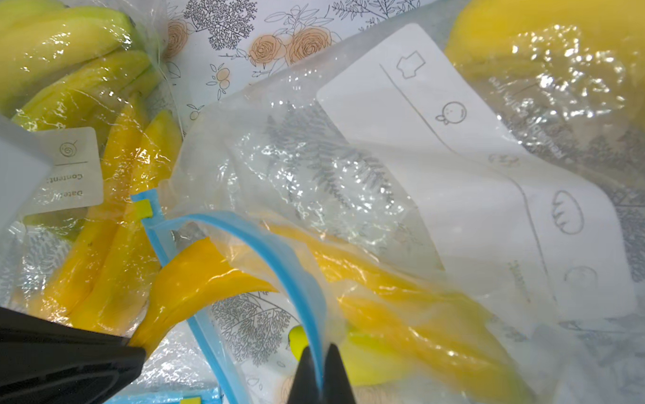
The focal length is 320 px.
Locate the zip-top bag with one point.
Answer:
[470, 337]

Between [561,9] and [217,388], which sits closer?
[561,9]

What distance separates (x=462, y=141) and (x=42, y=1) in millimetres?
325

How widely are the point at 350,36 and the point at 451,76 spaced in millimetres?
120

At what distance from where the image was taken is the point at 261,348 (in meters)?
0.220

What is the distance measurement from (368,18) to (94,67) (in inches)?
8.63

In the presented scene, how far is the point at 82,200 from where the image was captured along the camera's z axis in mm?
211

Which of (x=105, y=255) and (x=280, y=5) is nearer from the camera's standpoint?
(x=105, y=255)

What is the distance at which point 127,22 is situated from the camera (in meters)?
0.236

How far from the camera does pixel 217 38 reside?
0.290 meters

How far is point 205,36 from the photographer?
0.964 feet

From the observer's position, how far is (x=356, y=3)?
261mm

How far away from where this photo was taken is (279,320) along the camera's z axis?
221 mm

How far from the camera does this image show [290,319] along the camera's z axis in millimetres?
220

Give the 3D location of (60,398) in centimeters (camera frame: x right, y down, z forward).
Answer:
(-10.2, 7.1, 12.6)

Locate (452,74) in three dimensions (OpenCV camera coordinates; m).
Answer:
(0.069, -0.064, 0.167)

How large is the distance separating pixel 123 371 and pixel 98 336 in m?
0.021

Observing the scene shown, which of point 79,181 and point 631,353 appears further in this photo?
point 79,181
